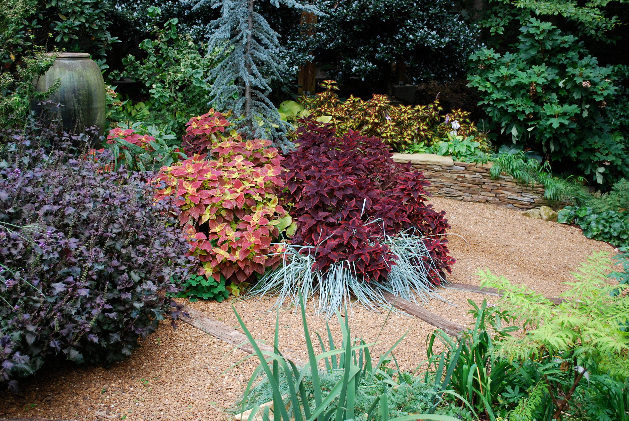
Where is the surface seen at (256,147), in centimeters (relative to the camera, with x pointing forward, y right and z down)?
(381, -47, -51)

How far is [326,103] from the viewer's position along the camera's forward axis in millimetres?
6176

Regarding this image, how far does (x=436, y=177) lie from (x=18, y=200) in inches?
192

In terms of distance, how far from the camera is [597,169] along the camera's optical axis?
629 cm

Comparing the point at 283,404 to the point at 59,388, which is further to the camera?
the point at 59,388

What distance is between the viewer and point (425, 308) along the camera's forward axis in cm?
317

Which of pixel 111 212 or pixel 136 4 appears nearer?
pixel 111 212

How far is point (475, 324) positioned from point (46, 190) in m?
2.11

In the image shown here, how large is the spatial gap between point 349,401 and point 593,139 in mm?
6186

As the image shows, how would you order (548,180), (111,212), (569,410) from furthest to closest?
(548,180) > (111,212) > (569,410)

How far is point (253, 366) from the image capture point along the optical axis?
2299mm

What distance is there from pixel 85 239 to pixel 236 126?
7.78 ft

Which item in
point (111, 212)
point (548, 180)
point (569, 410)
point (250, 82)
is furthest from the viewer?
point (548, 180)

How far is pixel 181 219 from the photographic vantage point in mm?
3150

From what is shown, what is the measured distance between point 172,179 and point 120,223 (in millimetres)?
1044

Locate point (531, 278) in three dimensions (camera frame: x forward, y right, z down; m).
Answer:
(4.03, 1.87, 0.58)

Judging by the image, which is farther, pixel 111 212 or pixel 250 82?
pixel 250 82

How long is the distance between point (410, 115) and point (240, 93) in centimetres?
257

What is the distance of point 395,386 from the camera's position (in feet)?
5.66

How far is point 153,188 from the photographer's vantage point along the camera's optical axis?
2801 mm

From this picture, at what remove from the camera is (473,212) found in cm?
564

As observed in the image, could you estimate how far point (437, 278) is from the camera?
354 centimetres

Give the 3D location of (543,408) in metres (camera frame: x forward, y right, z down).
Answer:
(1.85, 0.90, 0.78)
